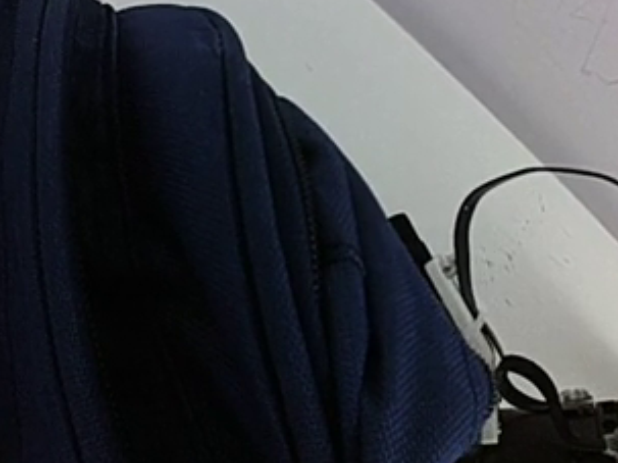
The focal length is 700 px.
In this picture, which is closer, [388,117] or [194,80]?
[194,80]

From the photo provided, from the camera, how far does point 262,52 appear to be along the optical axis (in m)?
0.529

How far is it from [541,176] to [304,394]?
0.572m

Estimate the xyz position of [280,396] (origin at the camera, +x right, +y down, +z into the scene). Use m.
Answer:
(-0.004, 0.023, 0.093)

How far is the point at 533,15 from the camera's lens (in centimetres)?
58.7

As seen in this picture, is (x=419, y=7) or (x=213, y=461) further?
(x=419, y=7)

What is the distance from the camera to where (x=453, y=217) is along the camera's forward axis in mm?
533

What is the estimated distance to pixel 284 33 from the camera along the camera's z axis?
1.813 ft

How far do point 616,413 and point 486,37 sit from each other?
1.503 ft

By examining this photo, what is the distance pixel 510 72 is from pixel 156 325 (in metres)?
0.584

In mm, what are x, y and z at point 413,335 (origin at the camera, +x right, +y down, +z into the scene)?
(15, 15, 101)

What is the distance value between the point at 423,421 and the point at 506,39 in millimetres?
582

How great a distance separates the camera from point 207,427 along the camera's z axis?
0.103 metres

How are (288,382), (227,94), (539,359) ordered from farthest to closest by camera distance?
(539,359)
(227,94)
(288,382)

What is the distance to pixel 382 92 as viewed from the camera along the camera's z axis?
571 millimetres

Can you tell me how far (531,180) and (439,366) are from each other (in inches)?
21.40

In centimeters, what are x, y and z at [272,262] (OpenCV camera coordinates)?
(-0.5, 0.4, 10.1)

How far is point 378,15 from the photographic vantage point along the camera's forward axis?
24.69 inches

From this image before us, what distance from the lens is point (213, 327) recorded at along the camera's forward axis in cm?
10.3

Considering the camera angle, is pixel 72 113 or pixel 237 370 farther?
pixel 72 113

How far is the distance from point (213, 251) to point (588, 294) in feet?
1.727

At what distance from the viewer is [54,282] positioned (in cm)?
10.6

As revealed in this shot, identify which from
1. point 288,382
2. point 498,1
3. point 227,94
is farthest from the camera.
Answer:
point 498,1
